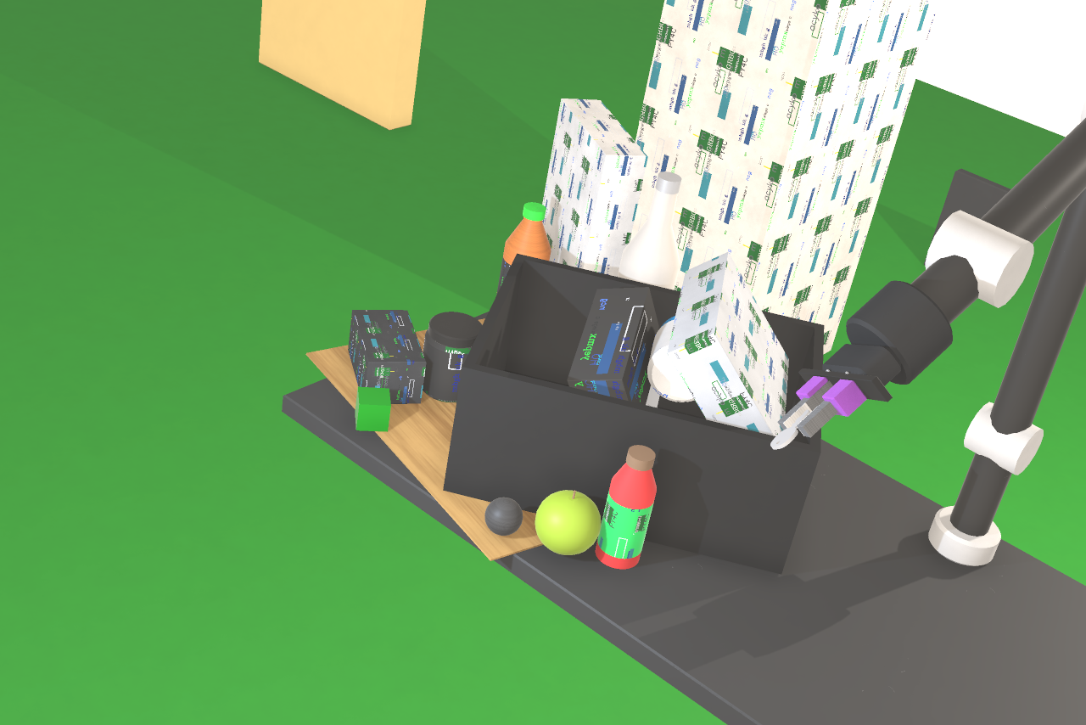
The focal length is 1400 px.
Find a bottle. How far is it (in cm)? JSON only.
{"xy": [628, 510], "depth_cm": 152.2}
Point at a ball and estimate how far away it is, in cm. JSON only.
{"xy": [503, 516], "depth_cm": 155.0}
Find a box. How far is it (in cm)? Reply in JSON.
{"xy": [387, 354], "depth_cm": 174.5}
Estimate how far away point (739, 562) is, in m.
1.602
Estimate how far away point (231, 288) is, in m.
3.641
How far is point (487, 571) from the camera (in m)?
2.841
